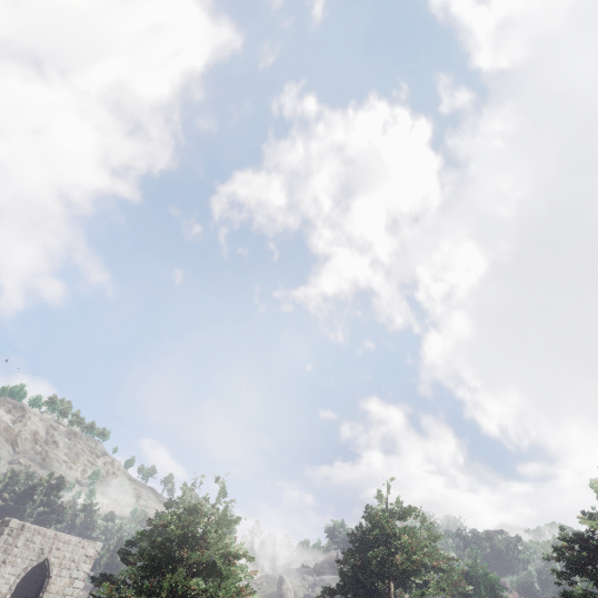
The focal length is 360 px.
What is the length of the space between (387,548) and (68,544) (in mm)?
20887

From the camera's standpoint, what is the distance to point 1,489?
5112 centimetres

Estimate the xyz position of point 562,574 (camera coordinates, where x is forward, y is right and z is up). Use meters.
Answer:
(10.56, 8.49, -8.82)

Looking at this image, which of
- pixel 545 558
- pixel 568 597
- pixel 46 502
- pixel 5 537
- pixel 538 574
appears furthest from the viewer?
pixel 538 574

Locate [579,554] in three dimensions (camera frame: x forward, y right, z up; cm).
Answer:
(1095, 936, -848)

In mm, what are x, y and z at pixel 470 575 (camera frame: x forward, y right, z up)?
(25463, 13176, -21055)

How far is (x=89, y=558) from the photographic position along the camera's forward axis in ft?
78.7

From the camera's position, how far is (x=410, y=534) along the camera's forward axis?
16701 millimetres

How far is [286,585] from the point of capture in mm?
63963

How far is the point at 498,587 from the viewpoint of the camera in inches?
970

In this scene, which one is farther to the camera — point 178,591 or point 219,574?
point 219,574

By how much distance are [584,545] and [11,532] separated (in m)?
29.3

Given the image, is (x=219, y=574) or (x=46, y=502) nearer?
(x=219, y=574)

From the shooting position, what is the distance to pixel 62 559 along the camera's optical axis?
22951 mm

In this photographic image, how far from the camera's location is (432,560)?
1565 centimetres

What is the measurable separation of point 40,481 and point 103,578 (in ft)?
152

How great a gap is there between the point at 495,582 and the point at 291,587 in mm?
53635

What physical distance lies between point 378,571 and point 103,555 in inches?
2241

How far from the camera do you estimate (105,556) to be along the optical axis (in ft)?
179

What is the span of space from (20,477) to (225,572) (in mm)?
58839

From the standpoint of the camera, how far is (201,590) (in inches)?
422

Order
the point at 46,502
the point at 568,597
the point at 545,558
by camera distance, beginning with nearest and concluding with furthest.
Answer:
the point at 568,597, the point at 545,558, the point at 46,502
